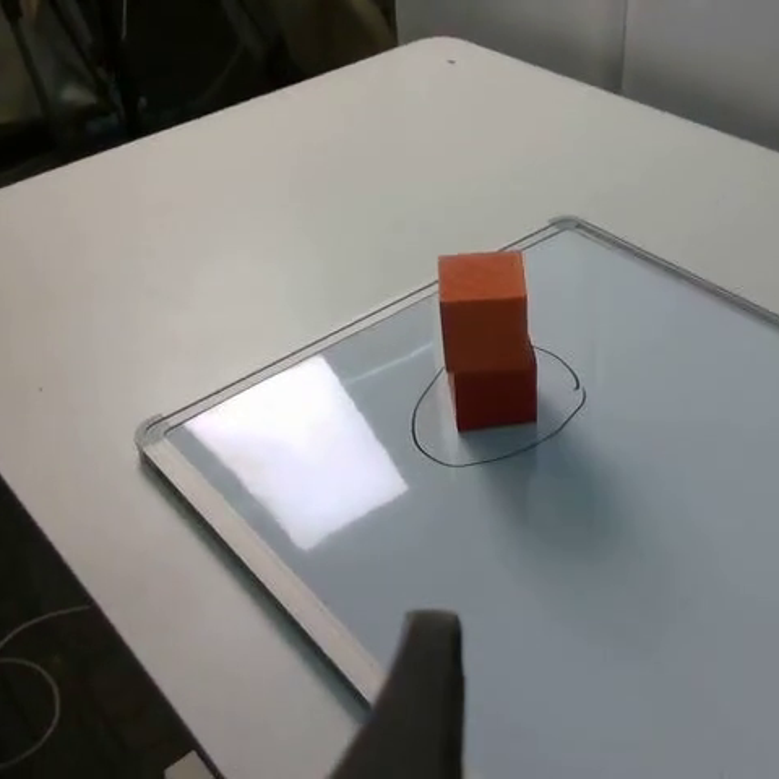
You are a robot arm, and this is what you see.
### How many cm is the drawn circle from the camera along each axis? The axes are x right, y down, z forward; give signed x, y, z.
(10.2, -1.6, 63.6)

